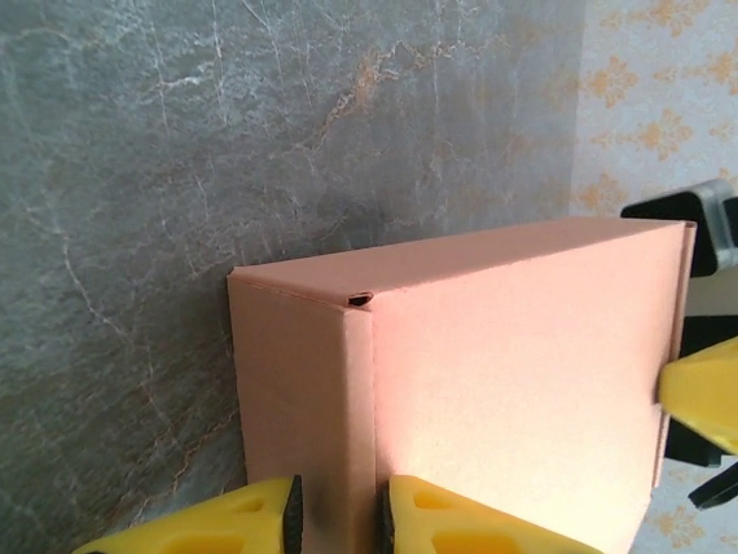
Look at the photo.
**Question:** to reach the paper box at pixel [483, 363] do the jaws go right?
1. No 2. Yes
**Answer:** 2.

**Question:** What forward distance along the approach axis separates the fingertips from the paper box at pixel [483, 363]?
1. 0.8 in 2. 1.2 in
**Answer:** 1.

